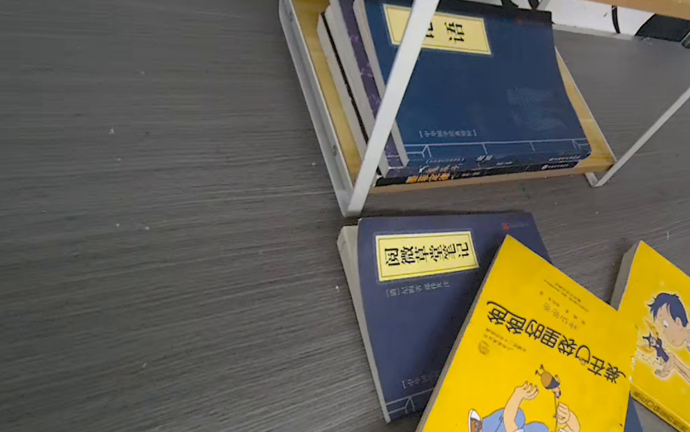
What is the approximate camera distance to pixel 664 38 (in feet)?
2.402

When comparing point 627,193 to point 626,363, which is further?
point 627,193

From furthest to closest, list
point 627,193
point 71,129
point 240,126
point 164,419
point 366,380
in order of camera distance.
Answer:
point 627,193
point 240,126
point 71,129
point 366,380
point 164,419

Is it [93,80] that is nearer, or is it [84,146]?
[84,146]

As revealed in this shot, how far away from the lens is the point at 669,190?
0.496 meters

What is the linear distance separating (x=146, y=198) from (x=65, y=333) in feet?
0.295

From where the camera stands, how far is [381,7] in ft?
1.184

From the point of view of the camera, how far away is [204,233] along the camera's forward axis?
0.346 meters

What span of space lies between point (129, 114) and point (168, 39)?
77mm

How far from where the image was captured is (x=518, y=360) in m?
0.311

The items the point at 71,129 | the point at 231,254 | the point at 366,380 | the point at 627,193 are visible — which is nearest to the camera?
the point at 366,380

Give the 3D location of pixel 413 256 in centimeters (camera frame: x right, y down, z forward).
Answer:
(5.3, 2.8, 34.1)

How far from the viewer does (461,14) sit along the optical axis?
38.5 cm

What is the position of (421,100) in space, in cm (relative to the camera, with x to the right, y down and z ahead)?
(5.9, -7.8, 34.3)

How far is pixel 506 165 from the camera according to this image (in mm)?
368

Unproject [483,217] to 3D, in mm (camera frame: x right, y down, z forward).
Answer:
(120, 0, 382)

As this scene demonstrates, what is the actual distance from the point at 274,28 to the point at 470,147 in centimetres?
21.8

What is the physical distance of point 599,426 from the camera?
294mm

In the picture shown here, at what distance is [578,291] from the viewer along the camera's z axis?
14.01 inches

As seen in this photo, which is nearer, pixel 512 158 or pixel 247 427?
pixel 247 427

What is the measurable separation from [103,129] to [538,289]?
324 mm

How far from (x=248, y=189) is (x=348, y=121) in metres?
0.086

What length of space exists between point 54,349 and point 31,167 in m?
0.111
